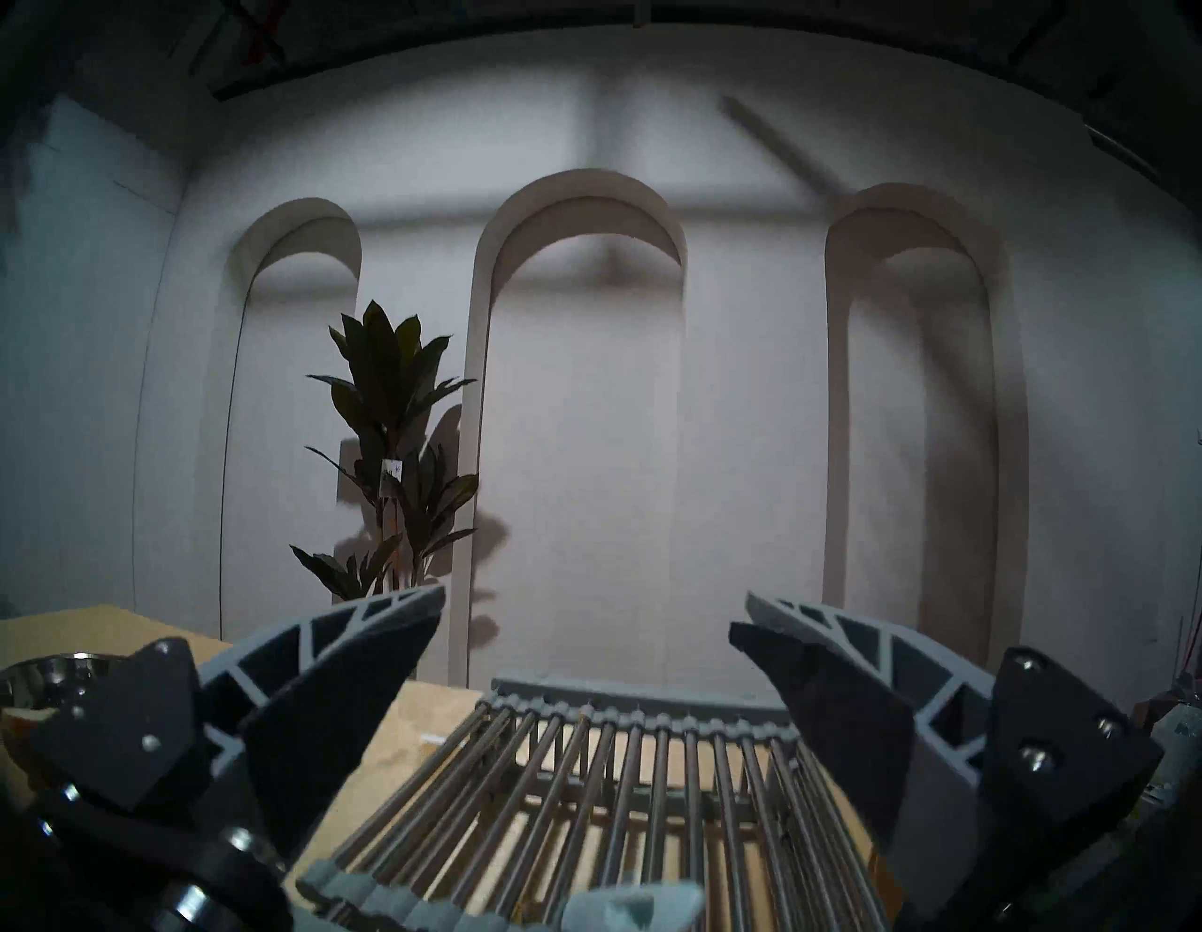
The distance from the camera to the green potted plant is 153.4 centimetres.
